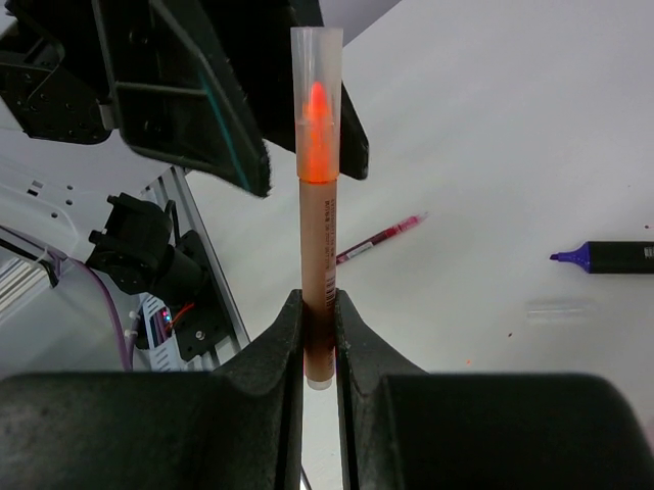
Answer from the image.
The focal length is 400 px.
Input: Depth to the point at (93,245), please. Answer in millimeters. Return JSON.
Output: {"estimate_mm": 391}
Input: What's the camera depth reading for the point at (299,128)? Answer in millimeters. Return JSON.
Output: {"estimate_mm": 107}
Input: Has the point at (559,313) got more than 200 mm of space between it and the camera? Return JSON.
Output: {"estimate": true}
